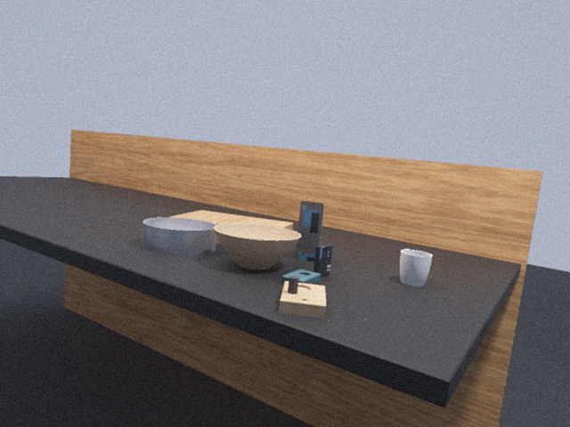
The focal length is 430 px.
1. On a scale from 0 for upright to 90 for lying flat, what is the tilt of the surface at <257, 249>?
34 degrees
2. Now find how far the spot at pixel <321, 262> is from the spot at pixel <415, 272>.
15.7 cm
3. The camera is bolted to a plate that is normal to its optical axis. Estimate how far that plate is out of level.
83 degrees
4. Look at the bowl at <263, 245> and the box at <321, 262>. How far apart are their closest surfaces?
3.3 cm
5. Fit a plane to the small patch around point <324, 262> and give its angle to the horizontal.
90 degrees
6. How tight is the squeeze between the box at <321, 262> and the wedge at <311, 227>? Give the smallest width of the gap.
8.3 cm
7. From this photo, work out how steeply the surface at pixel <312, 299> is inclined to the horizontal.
1 degree
